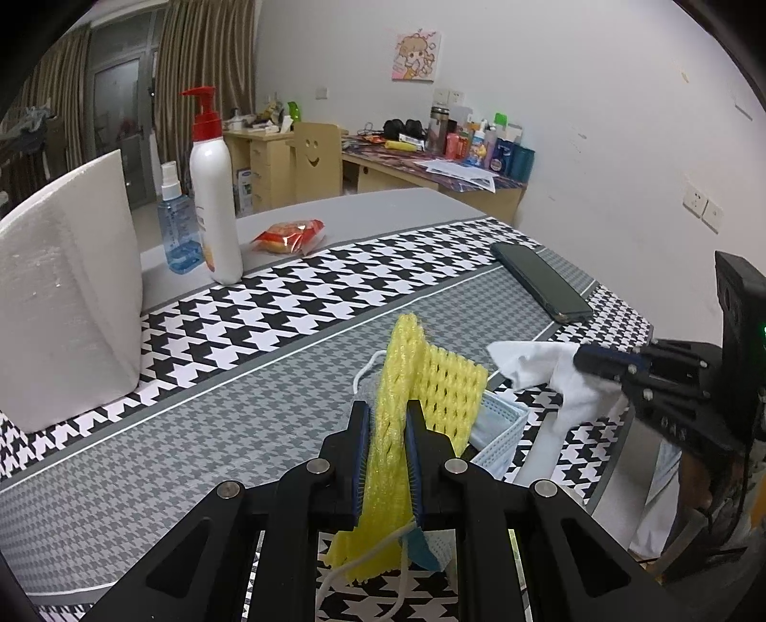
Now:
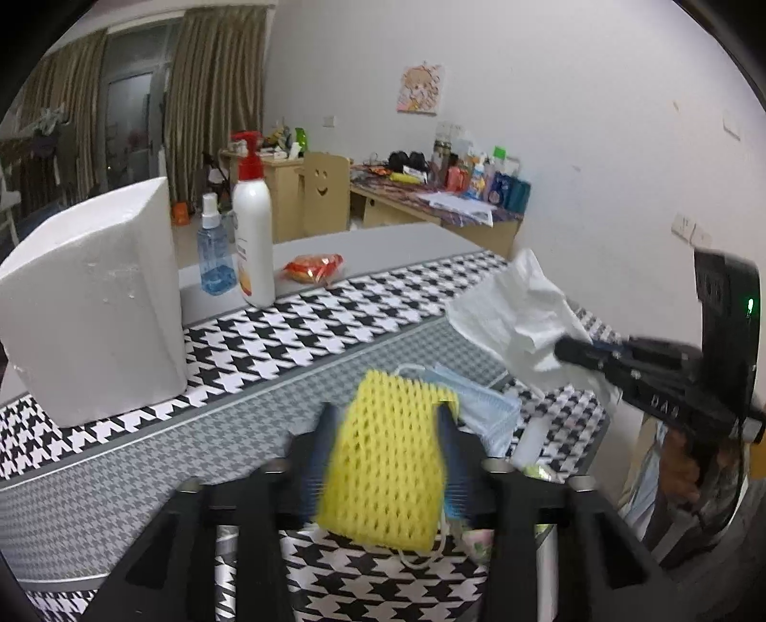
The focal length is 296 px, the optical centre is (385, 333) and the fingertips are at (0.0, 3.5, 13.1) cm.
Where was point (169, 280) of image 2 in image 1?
[117, 262]
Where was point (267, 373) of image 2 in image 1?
[225, 362]
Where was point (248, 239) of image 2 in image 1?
[205, 207]
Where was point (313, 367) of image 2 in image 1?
[278, 353]
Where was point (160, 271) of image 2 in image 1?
[99, 252]
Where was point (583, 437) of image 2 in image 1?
[596, 454]
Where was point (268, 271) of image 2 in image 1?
[231, 242]
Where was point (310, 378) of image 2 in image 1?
[273, 367]
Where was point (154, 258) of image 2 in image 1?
[87, 239]
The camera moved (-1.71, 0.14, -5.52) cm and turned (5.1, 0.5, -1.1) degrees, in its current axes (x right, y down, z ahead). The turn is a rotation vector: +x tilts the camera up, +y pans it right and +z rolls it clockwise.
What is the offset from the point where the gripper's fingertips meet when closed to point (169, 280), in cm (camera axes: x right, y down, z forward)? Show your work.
Match in image 1: (117, 262)
Lens distortion: too large to triangulate
Depth by eye ≈ 22.1 cm
Right of the camera ≈ -20.4 cm
Down from the camera ≈ -5.0 cm
Offset = (right, down, depth) − fingertips = (-20.4, -5.0, 22.1) − (0.0, 3.5, 13.1) = (-20.4, -8.5, 9.0) cm
Between the fingers? no
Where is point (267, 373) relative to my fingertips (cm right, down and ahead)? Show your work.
Match in image 1: (225, 362)
Lens distortion: too large to triangulate
Depth by eye ≈ 25.1 cm
Right of the camera ≈ -10.7 cm
Down from the camera ≈ 3.7 cm
Offset = (right, down, depth) − fingertips = (-10.7, 3.7, 25.1) − (0.0, 3.5, 13.1) = (-10.7, 0.2, 12.0) cm
Between the fingers? no
